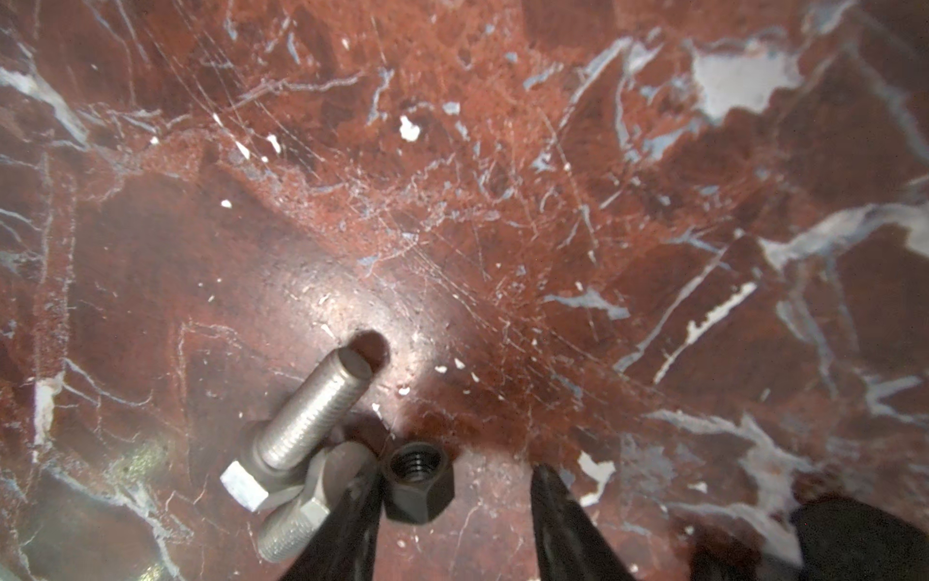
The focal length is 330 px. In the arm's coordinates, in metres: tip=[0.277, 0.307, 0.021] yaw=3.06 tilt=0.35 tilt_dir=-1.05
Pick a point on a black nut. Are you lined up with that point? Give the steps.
Black nut: pixel (417, 485)
Where the gripper would land: (456, 477)
Error right in the picture: about -0.008 m
Error up in the picture: about 0.004 m
Picture right, in the arm's axes = (cos(yaw), sin(yaw)) = (cos(3.06), sin(3.06)) = (-0.997, 0.082)
Picture up, in the arm's axes = (-sin(yaw), cos(yaw)) = (-0.082, -0.997)
Move = error right * picture right + error up * picture up = -0.008 * (-0.997, 0.082) + 0.004 * (-0.082, -0.997) = (0.008, -0.005) m
Target = tip + move = (0.277, 0.307) + (0.008, -0.005) = (0.285, 0.302) m
Distance to move = sqrt(0.008^2 + (-0.005)^2) = 0.009 m
Lined up (within 0.02 m)? 0.009 < 0.02, so yes
